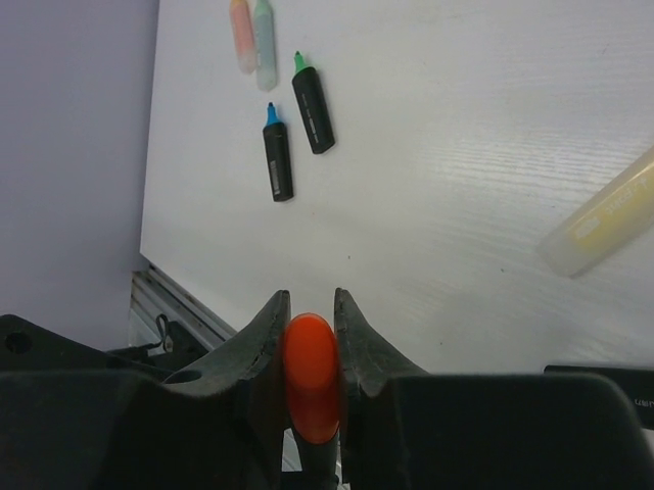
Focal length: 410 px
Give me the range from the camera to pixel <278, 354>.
Approx. 93 mm
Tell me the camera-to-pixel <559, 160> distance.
Approx. 215 mm
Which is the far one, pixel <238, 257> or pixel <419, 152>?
Pixel <238, 257>
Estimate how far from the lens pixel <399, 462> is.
Approx. 30 mm
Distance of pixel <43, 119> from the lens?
Approx. 585 mm
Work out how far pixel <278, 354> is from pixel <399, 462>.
Approx. 66 mm
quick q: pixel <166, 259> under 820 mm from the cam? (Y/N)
Y
